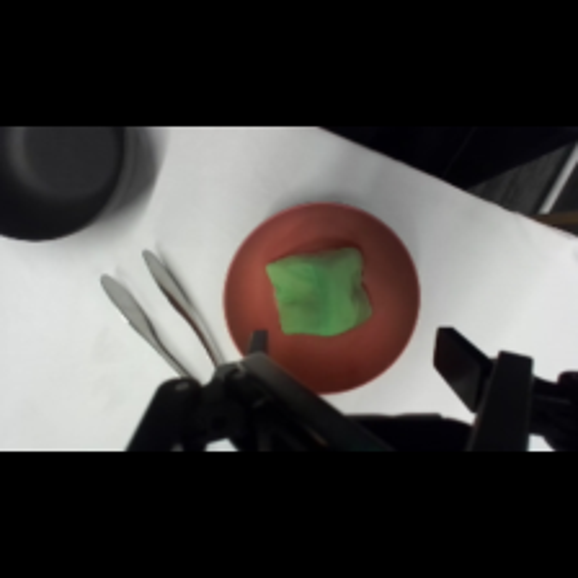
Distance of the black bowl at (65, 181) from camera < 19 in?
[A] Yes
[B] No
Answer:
A
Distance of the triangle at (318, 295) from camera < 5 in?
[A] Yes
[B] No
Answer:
B
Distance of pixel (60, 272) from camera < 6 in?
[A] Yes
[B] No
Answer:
B
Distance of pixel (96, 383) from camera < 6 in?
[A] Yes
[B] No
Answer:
B
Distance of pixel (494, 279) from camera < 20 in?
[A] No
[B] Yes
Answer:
B
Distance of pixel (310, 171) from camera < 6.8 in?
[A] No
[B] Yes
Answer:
A
